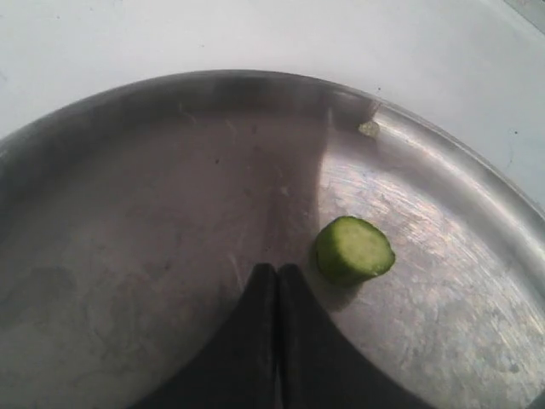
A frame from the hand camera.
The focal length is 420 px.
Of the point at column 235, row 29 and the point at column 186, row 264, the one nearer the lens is the point at column 186, row 264.
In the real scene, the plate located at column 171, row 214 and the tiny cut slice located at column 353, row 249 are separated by 0.056m, point to point.
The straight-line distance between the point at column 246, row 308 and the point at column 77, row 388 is 0.044m.
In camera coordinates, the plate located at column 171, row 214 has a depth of 0.126m.
